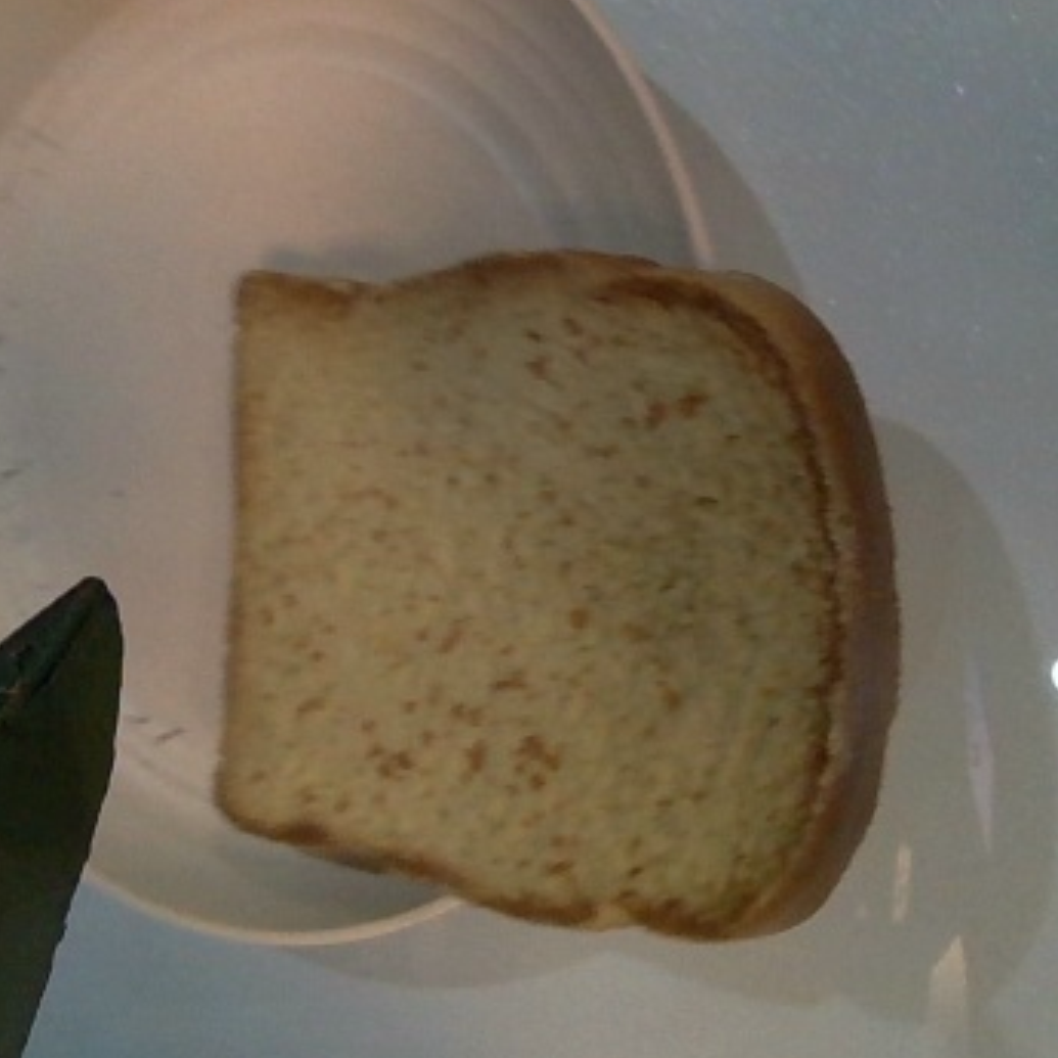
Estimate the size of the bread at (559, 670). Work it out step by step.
Actual size ~ 10.3 cm
Opposite edges: (550, 922), (576, 254)
Apparent size = sqrt((576 - 550)**2 + (922 - 254)**2) = 669 px
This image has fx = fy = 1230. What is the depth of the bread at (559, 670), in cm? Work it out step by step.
Depth = focal length * actual size / apparent size = 1230 * 10.3 / 669 = 18.9 cm
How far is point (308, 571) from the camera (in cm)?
23.3
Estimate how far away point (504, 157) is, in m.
0.251
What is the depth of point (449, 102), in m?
0.257
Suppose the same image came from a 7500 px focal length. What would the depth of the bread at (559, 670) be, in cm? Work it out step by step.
Depth = focal length * actual size / apparent size = 7500 * 10.3 / 669 = 115.5 cm
